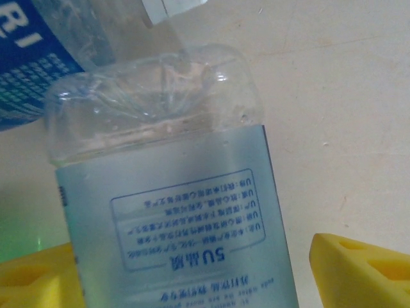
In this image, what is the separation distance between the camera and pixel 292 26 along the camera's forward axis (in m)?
0.110

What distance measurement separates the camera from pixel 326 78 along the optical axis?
10.9cm

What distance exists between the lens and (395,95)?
108 millimetres

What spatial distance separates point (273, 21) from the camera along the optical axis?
11.0cm

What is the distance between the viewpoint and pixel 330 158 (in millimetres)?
110

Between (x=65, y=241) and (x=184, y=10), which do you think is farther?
(x=65, y=241)

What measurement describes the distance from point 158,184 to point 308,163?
0.077m

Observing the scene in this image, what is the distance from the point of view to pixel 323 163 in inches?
4.33

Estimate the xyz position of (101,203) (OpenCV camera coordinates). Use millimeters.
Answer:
(-23, 11, 57)

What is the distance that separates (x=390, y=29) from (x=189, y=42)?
0.286 feet

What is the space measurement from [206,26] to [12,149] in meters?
0.106

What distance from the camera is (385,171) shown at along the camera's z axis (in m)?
0.109

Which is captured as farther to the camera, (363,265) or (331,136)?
(331,136)

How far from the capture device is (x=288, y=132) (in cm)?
11.1

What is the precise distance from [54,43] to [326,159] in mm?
107

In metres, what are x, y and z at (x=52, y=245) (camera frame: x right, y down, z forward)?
(-0.072, 0.043, 0.117)

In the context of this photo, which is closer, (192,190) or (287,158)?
(192,190)
